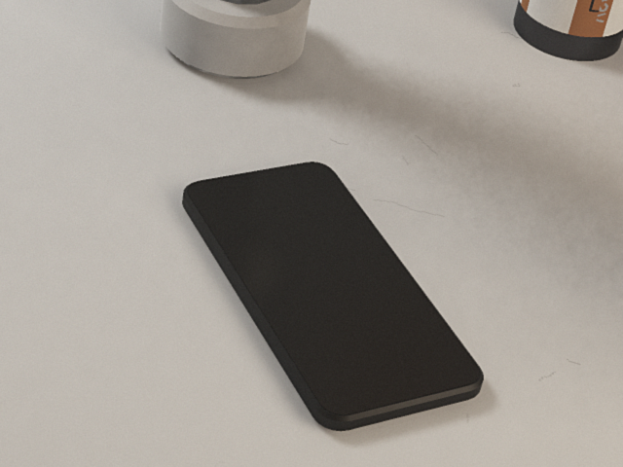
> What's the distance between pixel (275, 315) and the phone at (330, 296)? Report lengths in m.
0.027 m
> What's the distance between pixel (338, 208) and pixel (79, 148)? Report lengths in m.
0.120 m
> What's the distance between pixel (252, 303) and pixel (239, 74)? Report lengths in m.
0.167 m
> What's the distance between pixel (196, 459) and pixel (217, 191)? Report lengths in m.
0.148 m
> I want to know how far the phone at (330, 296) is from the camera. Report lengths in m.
0.627 m
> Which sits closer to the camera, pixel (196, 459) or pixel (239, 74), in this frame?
pixel (196, 459)
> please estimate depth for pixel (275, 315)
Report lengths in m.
0.614 m
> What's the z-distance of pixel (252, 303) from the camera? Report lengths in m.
0.619 m
